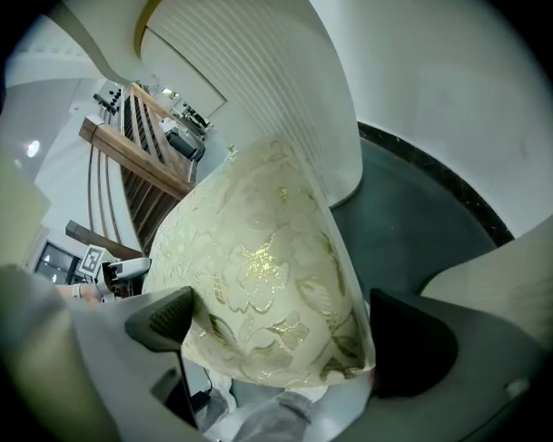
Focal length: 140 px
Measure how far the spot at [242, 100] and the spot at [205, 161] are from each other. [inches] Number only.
86.6
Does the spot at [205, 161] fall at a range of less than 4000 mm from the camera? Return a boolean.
true
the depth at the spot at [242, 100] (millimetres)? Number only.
212
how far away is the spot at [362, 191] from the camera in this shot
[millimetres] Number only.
489
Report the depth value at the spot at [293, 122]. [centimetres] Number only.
26.5
